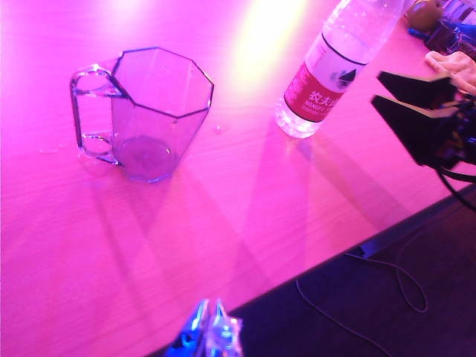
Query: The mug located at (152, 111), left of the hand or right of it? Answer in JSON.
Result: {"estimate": "left"}
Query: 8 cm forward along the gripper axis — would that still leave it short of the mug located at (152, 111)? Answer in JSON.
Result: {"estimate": true}
